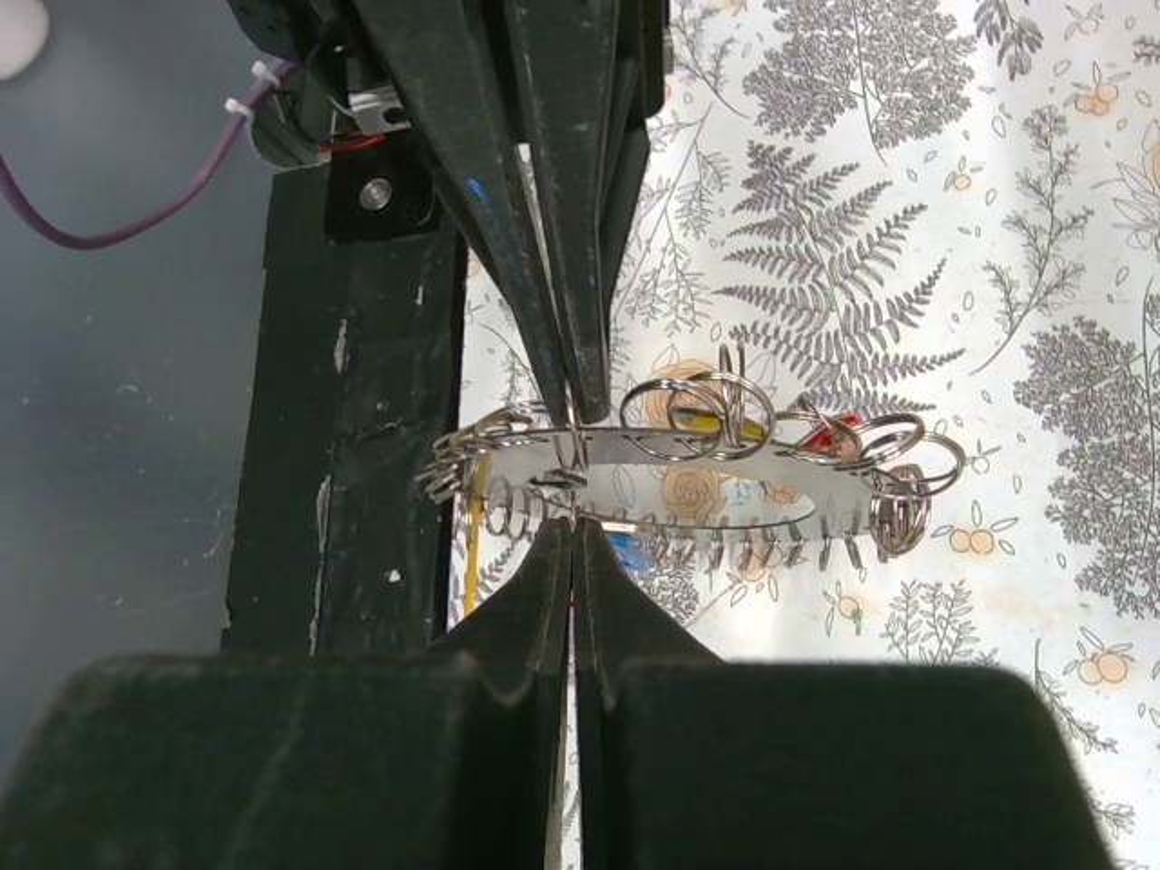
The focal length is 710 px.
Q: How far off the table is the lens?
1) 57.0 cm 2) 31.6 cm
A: 2
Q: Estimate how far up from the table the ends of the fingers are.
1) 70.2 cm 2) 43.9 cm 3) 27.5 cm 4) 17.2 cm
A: 4
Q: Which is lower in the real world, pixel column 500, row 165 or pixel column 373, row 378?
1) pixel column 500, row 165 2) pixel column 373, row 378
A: 2
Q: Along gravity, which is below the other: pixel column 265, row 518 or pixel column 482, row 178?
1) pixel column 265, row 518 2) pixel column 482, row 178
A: 1
